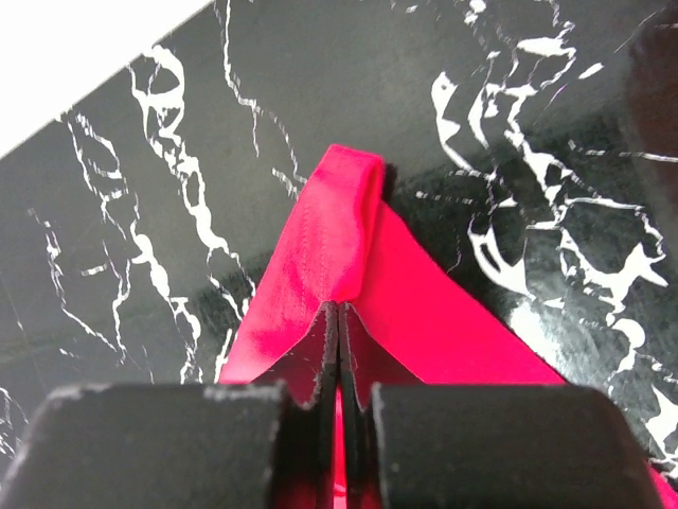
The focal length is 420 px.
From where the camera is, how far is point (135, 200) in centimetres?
18.3

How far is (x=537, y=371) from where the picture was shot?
0.456ft

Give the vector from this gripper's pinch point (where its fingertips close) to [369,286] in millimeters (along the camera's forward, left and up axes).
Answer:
(4, -11, 9)

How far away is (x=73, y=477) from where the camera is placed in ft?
0.10

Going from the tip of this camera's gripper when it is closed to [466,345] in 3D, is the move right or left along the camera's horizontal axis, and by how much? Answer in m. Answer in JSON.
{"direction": "right", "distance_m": 0.045}

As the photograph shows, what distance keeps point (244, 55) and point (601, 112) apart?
12.7 cm

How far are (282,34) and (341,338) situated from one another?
4.60 inches

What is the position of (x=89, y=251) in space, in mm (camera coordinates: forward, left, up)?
(193, 119, 3)

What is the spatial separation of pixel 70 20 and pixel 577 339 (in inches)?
9.58

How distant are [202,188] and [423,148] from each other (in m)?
0.09

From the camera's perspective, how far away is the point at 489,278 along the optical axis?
142mm

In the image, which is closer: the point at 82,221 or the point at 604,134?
the point at 604,134

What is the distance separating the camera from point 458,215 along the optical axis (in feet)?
0.47

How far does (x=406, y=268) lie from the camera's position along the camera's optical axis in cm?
14.9

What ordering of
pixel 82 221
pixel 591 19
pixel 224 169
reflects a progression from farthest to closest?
pixel 82 221 → pixel 224 169 → pixel 591 19

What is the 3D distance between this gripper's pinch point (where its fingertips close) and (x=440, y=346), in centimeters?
3.8

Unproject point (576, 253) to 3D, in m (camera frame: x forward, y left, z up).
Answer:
(0.133, -0.075, 0.002)

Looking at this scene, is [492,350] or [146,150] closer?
[492,350]

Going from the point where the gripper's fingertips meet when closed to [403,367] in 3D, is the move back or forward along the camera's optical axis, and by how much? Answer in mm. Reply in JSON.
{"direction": "back", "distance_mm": 62}

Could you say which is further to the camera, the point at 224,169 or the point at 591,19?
the point at 224,169

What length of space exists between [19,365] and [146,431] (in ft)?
0.80

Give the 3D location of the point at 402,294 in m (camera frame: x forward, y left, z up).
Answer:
(0.150, -0.021, -0.013)

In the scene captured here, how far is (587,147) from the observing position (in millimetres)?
129

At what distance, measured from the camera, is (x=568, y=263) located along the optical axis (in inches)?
5.27

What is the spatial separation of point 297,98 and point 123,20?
8.9 cm

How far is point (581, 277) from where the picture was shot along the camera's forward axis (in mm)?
133

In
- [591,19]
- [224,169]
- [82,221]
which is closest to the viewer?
[591,19]
